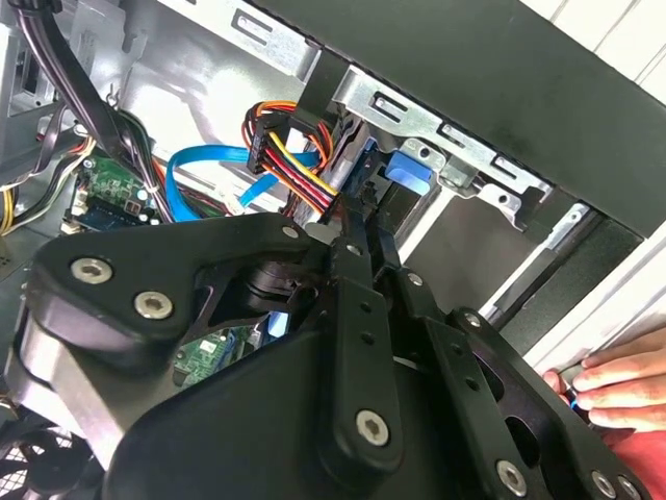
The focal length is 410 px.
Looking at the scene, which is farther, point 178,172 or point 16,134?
point 178,172

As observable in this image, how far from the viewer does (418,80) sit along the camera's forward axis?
0.123 meters

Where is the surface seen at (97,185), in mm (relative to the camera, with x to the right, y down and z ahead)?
(-178, -46, 311)

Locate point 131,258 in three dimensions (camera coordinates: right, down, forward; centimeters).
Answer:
(-3.8, 0.2, 7.9)

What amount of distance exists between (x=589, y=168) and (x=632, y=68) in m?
0.221

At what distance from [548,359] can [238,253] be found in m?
0.414

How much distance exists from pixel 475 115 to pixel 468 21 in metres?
0.026

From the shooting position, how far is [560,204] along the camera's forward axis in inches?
5.75

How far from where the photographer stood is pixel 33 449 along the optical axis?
0.337 meters

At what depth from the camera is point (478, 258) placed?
0.720 feet

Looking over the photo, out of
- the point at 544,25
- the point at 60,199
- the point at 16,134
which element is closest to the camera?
the point at 544,25

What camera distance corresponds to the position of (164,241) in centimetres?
8.7

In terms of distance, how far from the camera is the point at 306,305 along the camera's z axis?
0.116 m

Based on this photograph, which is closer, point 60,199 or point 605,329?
point 60,199

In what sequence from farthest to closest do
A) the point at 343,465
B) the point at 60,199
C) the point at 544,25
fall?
1. the point at 60,199
2. the point at 544,25
3. the point at 343,465

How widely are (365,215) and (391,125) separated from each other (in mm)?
34

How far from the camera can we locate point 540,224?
15.0 centimetres

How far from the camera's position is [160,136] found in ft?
1.013

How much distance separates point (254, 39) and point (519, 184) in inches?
3.93

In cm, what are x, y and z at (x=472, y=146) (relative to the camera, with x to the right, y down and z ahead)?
(4.7, -3.3, 13.7)

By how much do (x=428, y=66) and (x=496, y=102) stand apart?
24mm

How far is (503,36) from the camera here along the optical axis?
0.384ft
